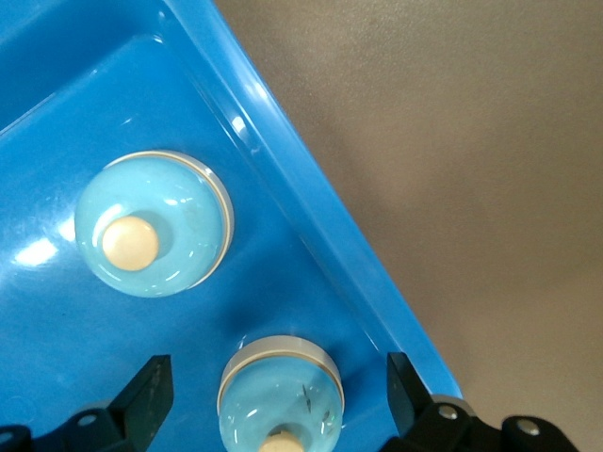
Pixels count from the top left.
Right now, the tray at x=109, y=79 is 14.1 cm from the gripper tips.
